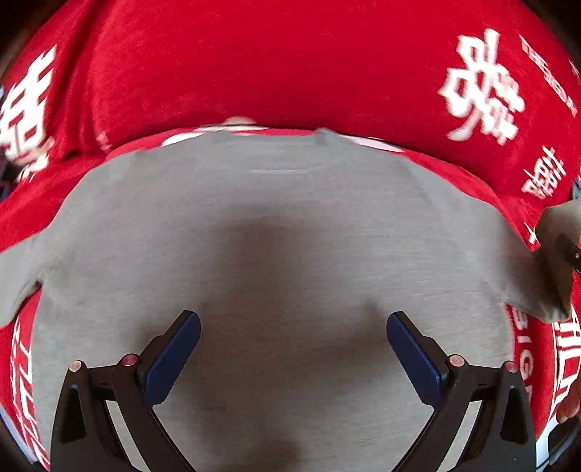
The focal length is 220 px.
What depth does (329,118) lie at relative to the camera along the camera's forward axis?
0.242 meters

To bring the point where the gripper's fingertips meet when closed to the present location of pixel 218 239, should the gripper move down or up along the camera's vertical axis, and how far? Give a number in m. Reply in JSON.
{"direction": "up", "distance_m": 0.041}

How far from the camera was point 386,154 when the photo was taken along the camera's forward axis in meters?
0.231

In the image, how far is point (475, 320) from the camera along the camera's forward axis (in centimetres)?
12.4

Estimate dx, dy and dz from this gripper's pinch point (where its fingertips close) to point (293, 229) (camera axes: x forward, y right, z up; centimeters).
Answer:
(2.8, 0.1, 4.7)

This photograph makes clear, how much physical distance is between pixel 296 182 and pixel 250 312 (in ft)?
0.387

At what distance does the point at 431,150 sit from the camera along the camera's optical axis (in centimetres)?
27.2

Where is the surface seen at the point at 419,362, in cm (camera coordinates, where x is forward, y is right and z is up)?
(7.0, 5.1, -4.6)

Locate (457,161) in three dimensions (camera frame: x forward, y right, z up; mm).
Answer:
(276, 274, 142)

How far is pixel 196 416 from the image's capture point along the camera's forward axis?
8.6cm

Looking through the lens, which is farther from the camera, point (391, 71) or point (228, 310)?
point (391, 71)

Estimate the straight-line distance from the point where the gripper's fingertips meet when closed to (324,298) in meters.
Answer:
0.020

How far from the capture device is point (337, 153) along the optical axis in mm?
220

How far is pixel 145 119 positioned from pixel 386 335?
1.188 feet

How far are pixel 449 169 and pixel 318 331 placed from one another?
1.058 feet

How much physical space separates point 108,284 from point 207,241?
0.084 meters

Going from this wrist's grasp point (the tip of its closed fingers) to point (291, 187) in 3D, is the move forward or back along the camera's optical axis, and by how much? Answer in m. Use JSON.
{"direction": "forward", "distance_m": 0.054}

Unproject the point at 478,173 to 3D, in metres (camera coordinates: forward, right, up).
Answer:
(0.284, 0.335, 0.134)

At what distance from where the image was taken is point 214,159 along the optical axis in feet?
0.668

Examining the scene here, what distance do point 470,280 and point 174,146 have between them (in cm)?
32.9

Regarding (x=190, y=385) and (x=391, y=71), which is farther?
(x=391, y=71)

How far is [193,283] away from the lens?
0.128 m

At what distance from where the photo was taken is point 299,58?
17.0 centimetres

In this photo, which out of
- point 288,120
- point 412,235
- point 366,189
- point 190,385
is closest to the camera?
point 190,385

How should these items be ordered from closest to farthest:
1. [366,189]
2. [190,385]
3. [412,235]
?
[190,385]
[412,235]
[366,189]

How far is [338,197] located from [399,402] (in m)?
0.158

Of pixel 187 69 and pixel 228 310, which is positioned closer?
pixel 228 310
